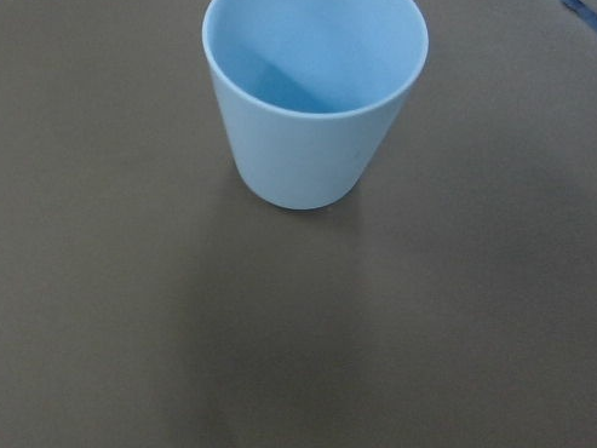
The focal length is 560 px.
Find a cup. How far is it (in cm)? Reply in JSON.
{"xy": [315, 41], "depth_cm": 22.7}
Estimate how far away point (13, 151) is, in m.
0.275
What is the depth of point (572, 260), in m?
0.231
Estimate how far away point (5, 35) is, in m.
0.319
